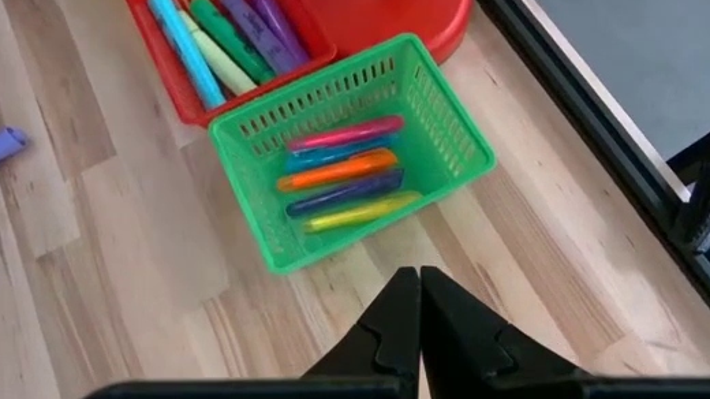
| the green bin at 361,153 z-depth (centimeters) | 32.6 |
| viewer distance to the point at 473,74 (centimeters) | 35.4 |
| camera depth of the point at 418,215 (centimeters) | 31.8 |
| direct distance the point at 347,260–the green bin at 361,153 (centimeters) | 7.8 |
